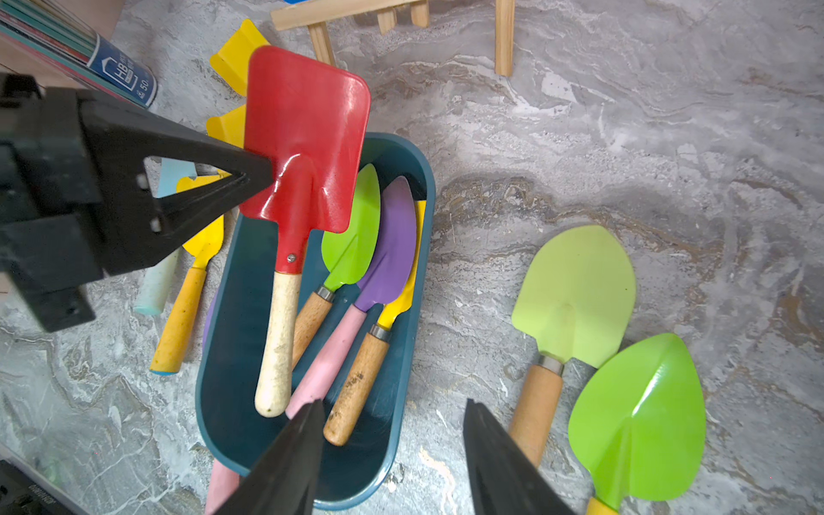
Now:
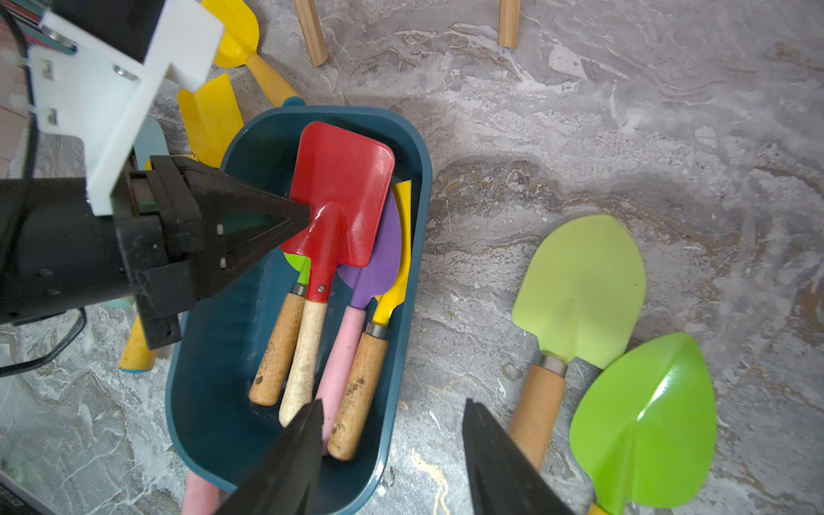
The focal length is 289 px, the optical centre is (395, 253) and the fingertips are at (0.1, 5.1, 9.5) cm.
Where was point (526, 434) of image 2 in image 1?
[526, 428]
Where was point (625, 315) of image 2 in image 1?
[617, 317]
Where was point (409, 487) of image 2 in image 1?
[417, 483]
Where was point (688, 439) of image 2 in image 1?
[680, 433]
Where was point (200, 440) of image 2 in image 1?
[228, 433]
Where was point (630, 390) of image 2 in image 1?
[623, 387]
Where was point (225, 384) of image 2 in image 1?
[247, 385]
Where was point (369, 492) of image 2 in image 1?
[376, 485]
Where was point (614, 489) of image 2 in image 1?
[612, 483]
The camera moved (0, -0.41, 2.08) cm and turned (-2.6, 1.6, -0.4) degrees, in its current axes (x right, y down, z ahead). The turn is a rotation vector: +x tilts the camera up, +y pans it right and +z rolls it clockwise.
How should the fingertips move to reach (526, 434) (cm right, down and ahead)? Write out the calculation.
Match in image 1: (526, 428)
Lens distortion: small
With the camera's turn undone = (526, 428) rotated by (2.6, -1.6, 0.4) degrees = (512, 409)
Shift in y = 409 - 434 = -25 px
Pixels from centre = 409 - 253 = 156 px
Depth = (focal length × move down - pixels from centre × move ahead) / shift = (289 × (-0.41) - 156 × 2.08) / (-25) = (-118.49 - 324.48) / (-25) = -442.97 / (-25) = 17.7 cm
Right of the camera ≈ 8.1 cm
Down from the camera ≈ 10.3 cm
Offset = (right, down, depth) - fingertips = (8.1, 10.3, 17.7) - (0.1, 5.1, 9.5) = (8.0, 5.2, 8.2) cm
Between the fingers? no
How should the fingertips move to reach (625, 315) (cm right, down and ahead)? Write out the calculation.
Match in image 1: (617, 317)
Lens distortion: small
With the camera's turn undone = (617, 317) rotated by (2.6, -1.6, 0.4) degrees = (602, 304)
Shift in x = 602 - 625 = -23 px
Pixels from centre = 602 - 395 = 207 px
Depth = (focal length × move right - pixels from centre × move ahead) / shift = (289 × 0 - 207 × 2.08) / (-23) = (0 - 430.56) / (-23) = -430.56 / (-23) = 18.7 cm
Right of the camera ≈ 15.0 cm
Down from the camera ≈ 3.8 cm
Offset = (right, down, depth) - fingertips = (15.0, 3.8, 18.7) - (0.1, 5.1, 9.5) = (14.9, -1.3, 9.2) cm
Between the fingers? no
